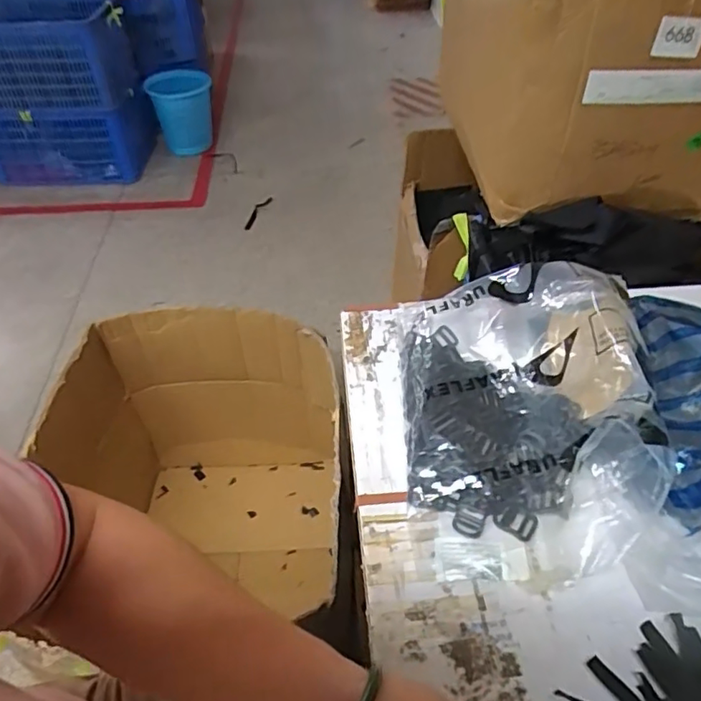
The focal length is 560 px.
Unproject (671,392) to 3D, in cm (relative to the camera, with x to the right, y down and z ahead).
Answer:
(29.6, 3.9, 51.5)

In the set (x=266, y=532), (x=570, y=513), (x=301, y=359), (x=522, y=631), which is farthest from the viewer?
(x=266, y=532)

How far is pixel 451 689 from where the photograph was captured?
41.0cm

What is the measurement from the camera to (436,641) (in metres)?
0.433

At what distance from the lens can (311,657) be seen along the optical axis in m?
0.337

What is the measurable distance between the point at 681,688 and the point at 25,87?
7.755 feet

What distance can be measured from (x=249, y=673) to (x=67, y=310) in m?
1.555

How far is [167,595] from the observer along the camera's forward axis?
348mm

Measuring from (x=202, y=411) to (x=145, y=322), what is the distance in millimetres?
297

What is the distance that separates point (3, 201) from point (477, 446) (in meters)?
2.458

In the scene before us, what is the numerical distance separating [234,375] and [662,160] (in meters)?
0.869

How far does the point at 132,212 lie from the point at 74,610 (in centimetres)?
196.7

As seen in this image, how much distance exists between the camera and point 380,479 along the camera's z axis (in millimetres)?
530

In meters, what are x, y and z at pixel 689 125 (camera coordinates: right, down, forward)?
(0.524, -0.348, 0.865)

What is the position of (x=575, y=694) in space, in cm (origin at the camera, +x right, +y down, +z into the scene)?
(16.2, 24.8, 40.3)

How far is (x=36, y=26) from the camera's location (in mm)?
1842

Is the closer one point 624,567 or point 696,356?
point 624,567

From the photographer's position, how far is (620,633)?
431 mm

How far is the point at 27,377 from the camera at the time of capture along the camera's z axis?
159.5 cm

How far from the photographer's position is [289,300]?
1.758 m

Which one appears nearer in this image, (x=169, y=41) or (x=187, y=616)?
(x=187, y=616)

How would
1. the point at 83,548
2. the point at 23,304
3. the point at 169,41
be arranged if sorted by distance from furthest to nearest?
the point at 169,41
the point at 23,304
the point at 83,548
